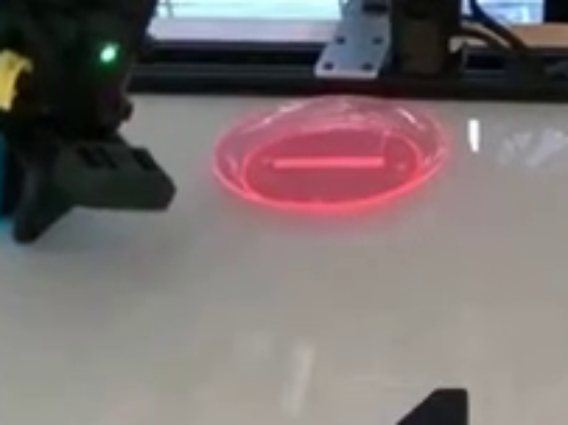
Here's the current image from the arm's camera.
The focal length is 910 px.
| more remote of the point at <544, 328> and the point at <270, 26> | the point at <270, 26> |
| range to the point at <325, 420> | 42.3 cm |
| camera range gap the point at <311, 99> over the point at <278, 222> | 12.9 cm |
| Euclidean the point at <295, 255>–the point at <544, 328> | 15.5 cm |
